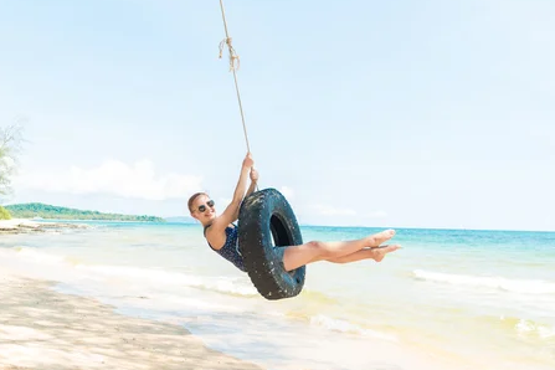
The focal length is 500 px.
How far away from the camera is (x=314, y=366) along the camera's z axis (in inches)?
176

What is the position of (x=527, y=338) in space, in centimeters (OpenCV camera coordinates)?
(329, 202, 638)

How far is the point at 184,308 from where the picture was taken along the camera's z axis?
23.8ft

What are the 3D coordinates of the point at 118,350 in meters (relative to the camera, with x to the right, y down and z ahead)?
(-1.39, 1.46, 4.32)

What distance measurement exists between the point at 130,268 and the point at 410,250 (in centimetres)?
1677

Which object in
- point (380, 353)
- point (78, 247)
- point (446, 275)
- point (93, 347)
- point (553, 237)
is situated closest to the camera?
point (93, 347)

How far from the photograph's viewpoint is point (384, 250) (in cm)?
379

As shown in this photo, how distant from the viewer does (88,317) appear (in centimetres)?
583

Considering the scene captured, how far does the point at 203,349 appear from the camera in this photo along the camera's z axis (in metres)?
4.80

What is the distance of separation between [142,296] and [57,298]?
1467 millimetres

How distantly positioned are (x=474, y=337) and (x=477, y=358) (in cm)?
115

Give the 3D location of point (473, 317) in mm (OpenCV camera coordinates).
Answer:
(3100, 2094, 7689)

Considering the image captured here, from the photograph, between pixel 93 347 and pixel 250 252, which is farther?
pixel 93 347

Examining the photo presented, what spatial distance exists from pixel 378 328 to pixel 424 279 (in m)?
6.42

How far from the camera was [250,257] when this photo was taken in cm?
353

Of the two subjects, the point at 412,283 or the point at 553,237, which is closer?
the point at 412,283

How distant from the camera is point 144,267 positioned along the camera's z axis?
13544mm

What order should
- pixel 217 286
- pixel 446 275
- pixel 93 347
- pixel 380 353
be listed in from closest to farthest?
pixel 93 347, pixel 380 353, pixel 217 286, pixel 446 275

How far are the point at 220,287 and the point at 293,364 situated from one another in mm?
5550

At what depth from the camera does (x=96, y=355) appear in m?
3.99

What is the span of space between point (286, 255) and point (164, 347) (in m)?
1.83

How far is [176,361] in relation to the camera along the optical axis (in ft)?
13.7

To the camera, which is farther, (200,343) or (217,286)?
(217,286)
